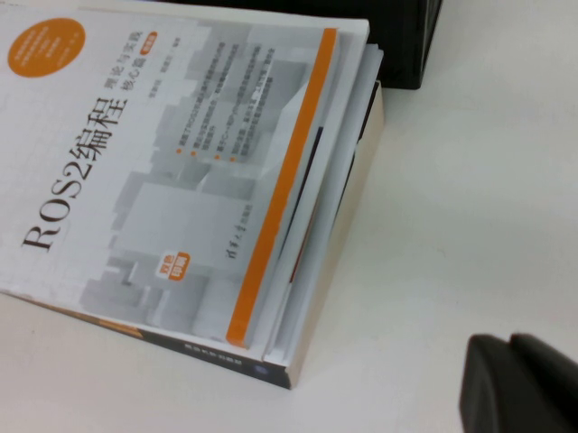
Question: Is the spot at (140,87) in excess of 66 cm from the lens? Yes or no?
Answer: No.

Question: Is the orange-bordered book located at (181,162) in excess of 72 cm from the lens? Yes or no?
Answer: No.

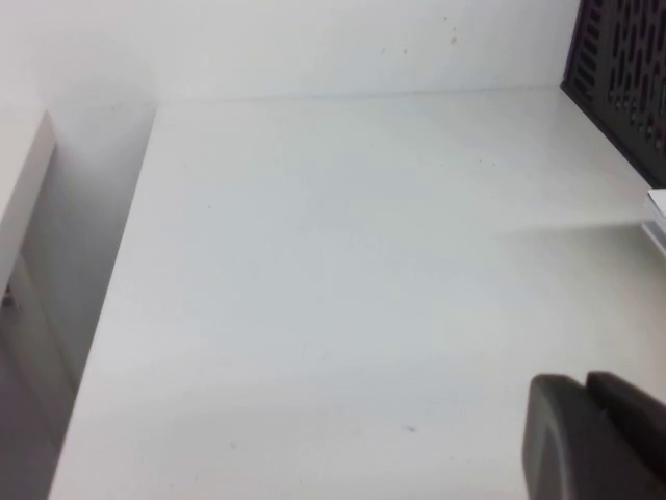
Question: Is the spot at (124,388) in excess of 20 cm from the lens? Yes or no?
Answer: Yes.

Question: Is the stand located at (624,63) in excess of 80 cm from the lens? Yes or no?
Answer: No.

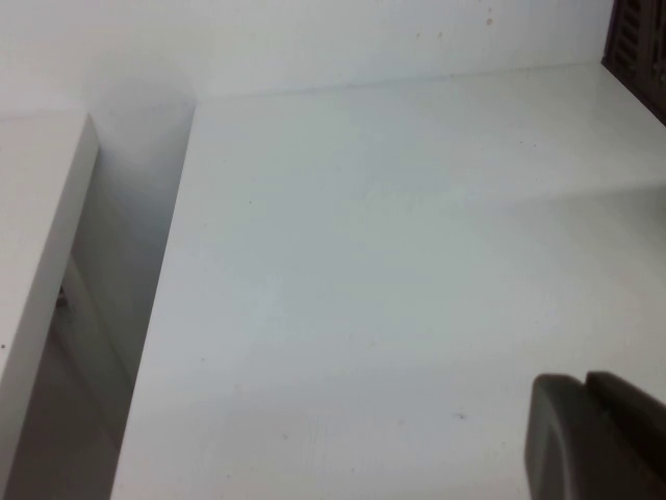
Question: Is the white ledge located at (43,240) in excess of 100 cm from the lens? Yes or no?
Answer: No.

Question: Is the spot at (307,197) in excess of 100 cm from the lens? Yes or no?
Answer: No.

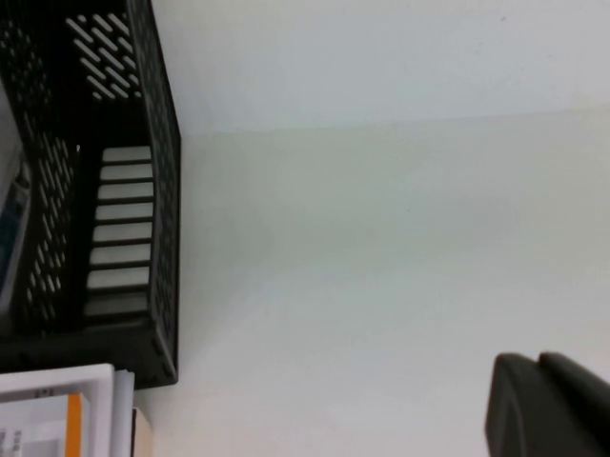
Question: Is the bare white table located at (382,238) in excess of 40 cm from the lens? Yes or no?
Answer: Yes.

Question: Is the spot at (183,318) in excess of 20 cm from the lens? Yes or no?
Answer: Yes.

